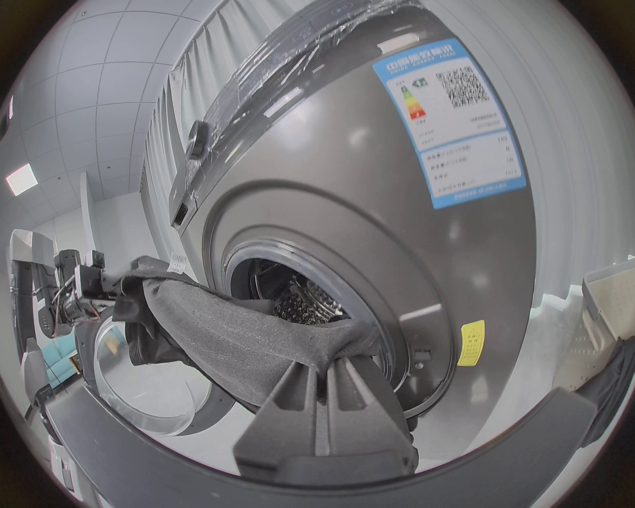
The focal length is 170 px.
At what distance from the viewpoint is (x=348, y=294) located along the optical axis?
0.540 ft

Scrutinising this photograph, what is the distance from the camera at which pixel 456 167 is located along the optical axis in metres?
0.081

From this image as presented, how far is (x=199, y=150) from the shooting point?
187 millimetres

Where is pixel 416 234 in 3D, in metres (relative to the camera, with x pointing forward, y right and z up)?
(0.111, 0.069, 0.013)

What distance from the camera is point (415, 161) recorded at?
94 mm

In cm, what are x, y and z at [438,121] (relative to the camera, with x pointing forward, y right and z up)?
(7.6, 7.4, 8.2)

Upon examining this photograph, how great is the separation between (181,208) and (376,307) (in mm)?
402

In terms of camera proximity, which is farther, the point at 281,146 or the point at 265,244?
the point at 265,244

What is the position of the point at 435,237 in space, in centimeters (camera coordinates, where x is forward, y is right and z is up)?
(10.4, 8.0, 1.1)

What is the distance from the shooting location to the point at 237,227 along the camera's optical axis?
0.231 m

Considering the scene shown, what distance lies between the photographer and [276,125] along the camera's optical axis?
0.434 ft

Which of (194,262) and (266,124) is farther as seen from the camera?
(194,262)

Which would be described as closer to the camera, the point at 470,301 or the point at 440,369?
the point at 470,301

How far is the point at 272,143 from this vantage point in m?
0.142

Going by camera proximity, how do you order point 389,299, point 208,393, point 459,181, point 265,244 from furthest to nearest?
point 208,393
point 265,244
point 389,299
point 459,181

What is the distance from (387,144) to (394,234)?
0.064 metres

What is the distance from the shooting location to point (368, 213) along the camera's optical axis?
4.92 inches

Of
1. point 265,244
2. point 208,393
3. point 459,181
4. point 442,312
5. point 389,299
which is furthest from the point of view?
point 208,393

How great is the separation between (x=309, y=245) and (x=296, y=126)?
11.1cm

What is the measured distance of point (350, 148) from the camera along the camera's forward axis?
112 mm

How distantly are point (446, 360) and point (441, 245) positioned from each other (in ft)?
0.400

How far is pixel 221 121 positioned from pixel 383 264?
0.791ft

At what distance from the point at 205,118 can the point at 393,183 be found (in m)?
0.277
